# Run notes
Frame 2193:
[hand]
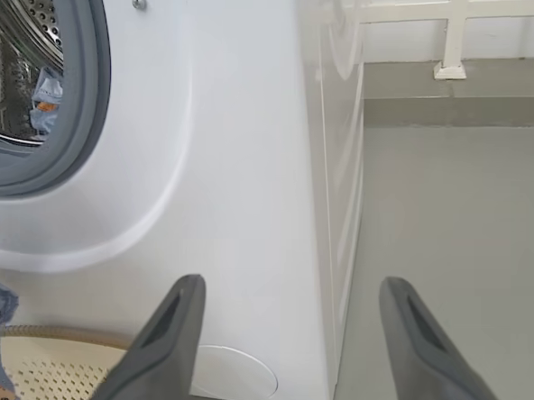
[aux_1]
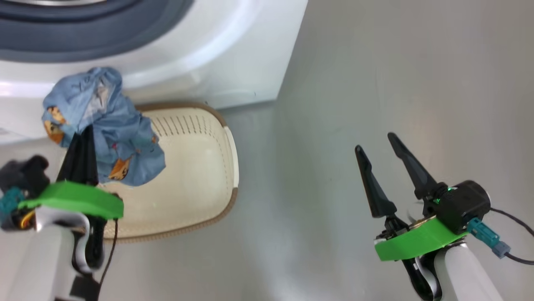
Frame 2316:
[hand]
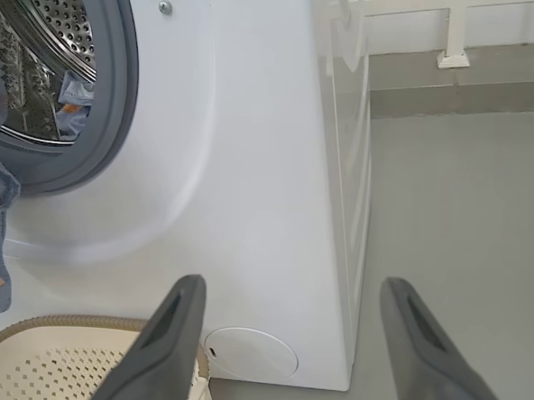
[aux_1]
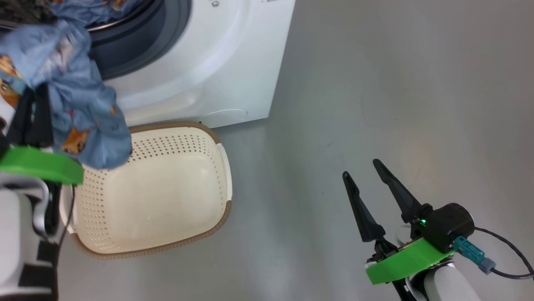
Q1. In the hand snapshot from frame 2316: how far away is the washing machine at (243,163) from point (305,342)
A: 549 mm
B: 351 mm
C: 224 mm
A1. C

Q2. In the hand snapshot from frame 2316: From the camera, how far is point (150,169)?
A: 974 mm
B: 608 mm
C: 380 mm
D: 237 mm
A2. C

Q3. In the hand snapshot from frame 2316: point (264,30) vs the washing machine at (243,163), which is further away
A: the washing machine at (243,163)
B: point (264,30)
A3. A

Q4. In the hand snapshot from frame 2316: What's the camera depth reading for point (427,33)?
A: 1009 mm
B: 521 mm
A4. A

